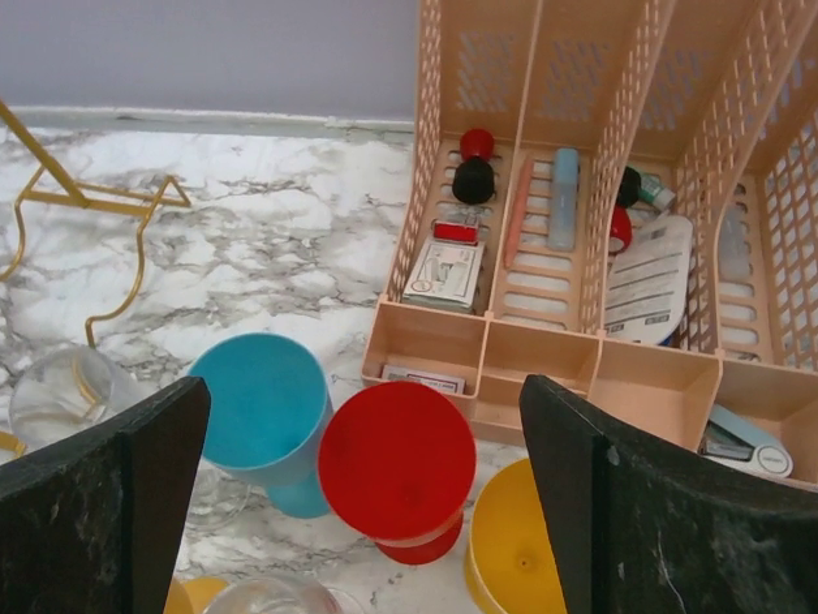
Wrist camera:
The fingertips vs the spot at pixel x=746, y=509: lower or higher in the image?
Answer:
higher
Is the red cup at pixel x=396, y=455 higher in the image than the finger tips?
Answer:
no
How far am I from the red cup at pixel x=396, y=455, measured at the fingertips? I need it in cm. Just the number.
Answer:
19.4
